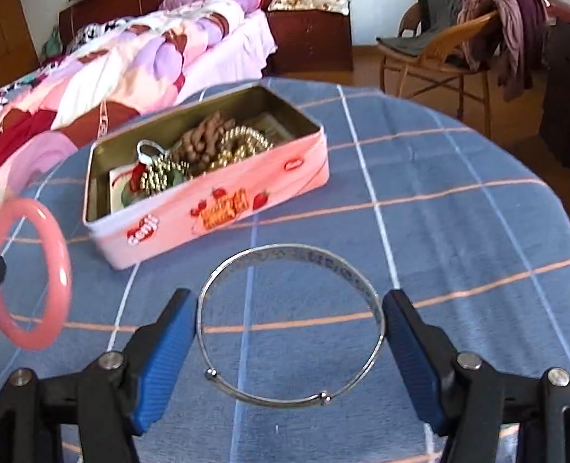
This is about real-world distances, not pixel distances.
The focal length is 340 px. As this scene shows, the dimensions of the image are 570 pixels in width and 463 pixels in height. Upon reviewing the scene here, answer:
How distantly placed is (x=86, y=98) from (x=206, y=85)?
49.5cm

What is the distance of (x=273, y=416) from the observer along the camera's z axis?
5.92 inches

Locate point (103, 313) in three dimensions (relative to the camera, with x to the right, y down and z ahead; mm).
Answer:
(-130, 60, 209)

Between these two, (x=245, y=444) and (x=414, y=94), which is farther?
(x=414, y=94)

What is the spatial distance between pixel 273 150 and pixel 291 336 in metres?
0.13

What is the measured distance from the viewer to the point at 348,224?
237mm

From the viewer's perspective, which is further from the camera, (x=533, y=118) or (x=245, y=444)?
(x=533, y=118)

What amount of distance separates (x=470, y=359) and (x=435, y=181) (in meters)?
0.20

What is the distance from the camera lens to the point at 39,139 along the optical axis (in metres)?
0.56

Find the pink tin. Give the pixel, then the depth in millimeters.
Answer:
[242,197], 247 millimeters

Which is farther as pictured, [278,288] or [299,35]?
[299,35]

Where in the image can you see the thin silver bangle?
(291, 328)

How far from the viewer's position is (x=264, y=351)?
0.18m

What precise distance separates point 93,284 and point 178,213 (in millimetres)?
93

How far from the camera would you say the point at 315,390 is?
0.16 metres

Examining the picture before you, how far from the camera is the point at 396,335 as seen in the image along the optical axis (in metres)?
0.10

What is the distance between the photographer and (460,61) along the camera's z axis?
3.118 ft

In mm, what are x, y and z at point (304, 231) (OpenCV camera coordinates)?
(14, 0, 239)

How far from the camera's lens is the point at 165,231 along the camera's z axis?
0.23m
